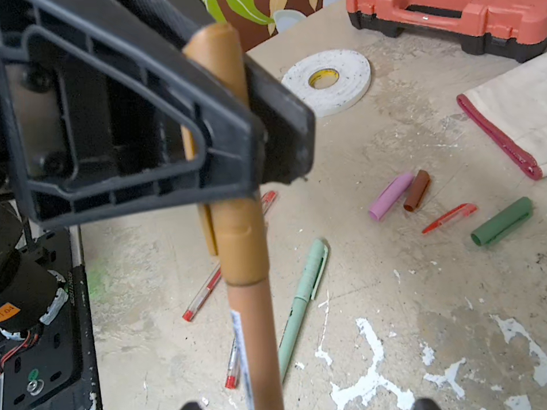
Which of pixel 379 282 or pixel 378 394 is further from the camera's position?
pixel 379 282

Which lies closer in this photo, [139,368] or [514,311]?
[514,311]

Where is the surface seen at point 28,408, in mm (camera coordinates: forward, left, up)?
(363, 216, -169)

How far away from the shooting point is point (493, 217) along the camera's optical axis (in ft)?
1.034

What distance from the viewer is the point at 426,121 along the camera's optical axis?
417 mm

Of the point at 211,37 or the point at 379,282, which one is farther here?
the point at 379,282

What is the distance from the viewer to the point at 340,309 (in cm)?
32.6

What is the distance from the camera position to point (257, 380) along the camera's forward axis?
110mm

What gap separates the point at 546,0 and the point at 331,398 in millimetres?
424

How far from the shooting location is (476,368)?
0.265 m

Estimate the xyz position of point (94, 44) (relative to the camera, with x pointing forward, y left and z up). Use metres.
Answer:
(0.092, 0.040, 0.034)

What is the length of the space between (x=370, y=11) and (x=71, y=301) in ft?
1.616

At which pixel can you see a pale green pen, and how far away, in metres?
(301,303), 0.330 metres

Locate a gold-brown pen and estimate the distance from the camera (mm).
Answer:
[255,336], 105 mm

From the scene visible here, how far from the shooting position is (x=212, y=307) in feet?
1.210

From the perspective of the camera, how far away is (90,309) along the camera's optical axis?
41.9cm

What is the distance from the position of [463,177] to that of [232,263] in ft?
1.076

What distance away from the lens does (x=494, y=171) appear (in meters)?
0.352

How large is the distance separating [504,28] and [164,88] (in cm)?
44.8
